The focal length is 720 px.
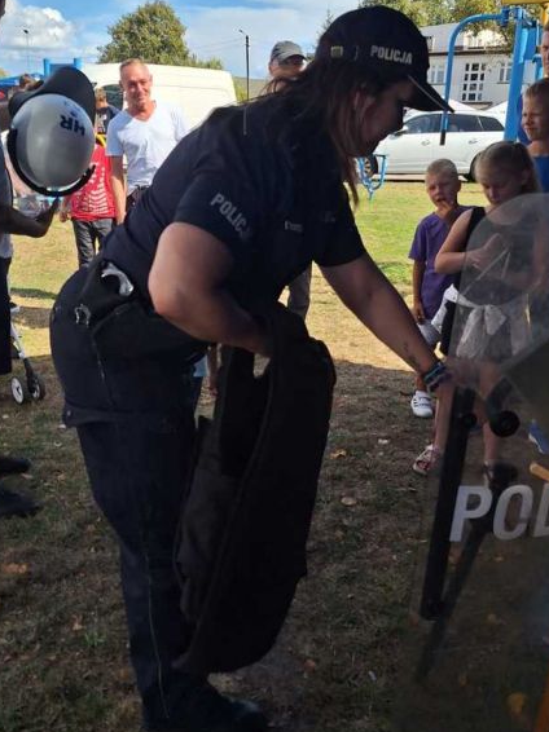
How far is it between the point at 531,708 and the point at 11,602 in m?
1.79

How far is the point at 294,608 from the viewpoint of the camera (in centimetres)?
262

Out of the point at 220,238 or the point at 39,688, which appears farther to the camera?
the point at 39,688

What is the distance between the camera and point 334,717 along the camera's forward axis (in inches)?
84.7

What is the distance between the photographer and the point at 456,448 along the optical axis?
174 centimetres

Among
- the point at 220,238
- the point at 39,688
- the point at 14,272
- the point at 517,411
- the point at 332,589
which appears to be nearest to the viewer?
the point at 220,238

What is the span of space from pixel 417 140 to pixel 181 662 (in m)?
17.3

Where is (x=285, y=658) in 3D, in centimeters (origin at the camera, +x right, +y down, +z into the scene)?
(4, 97, 239)

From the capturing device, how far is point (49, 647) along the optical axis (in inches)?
94.9

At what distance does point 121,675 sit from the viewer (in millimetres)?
2287

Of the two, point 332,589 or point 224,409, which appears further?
point 332,589

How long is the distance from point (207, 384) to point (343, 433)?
117 centimetres

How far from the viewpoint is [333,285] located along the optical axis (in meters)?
1.94

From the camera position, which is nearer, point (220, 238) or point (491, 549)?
point (220, 238)

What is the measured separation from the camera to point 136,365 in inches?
65.8

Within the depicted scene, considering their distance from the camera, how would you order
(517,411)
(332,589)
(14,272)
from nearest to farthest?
1. (517,411)
2. (332,589)
3. (14,272)

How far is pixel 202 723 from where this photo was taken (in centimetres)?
196

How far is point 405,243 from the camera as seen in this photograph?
9.48 metres

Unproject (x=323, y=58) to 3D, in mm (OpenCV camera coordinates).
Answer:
(102, -648, 1511)

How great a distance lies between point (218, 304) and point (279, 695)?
1.43 metres

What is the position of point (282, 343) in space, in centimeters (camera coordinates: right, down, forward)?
(2, -5, 144)

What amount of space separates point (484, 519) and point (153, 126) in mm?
3713

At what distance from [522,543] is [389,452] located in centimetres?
188
